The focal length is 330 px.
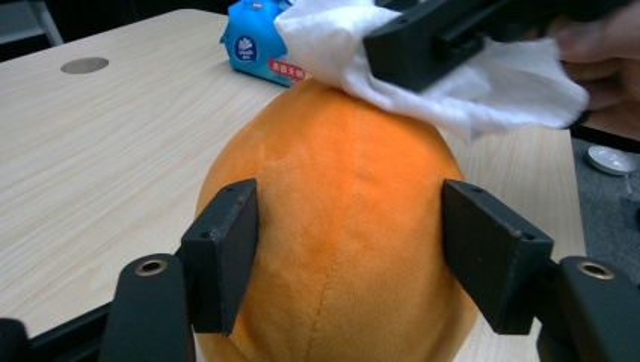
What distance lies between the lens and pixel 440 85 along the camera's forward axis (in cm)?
10.7

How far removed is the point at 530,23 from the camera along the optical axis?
107mm

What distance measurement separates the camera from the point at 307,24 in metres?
0.098

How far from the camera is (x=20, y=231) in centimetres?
20.2

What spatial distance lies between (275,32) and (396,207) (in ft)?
0.971

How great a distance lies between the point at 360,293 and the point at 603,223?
1349 millimetres

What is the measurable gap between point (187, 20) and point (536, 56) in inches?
21.53

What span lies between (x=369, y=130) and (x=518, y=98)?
5.7 cm

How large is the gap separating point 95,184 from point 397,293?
24.1cm

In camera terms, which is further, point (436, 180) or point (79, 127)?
point (79, 127)

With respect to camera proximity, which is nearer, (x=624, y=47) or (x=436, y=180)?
(x=436, y=180)

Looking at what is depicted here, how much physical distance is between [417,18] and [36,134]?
12.84 inches

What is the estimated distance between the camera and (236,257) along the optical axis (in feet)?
0.242

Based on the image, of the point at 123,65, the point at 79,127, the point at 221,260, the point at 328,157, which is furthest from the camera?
the point at 123,65

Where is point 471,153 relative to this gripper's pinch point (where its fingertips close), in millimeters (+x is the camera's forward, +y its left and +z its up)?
(169, -121, 32)

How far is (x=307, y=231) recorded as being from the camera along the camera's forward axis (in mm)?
82

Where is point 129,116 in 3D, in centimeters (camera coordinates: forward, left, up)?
(30.3, 17.8, 6.0)

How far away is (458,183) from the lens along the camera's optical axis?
9.1 centimetres

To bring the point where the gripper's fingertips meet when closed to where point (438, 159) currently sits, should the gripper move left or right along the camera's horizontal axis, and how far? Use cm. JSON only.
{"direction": "right", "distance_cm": 2.6}

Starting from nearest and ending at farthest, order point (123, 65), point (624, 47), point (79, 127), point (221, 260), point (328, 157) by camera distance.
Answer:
point (221, 260) < point (328, 157) < point (624, 47) < point (79, 127) < point (123, 65)

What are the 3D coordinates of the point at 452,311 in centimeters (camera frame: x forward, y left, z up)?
(9.0, -3.6, -3.6)

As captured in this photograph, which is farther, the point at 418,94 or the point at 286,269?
the point at 418,94

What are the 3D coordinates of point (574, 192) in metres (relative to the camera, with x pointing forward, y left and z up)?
(0.251, -0.196, -0.008)

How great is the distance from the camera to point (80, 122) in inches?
11.54

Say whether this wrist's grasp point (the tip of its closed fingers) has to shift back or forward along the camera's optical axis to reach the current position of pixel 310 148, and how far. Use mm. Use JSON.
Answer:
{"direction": "back", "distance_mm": 23}

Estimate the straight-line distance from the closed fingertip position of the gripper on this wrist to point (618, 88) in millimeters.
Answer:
144

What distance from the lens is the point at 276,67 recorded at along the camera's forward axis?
341 millimetres
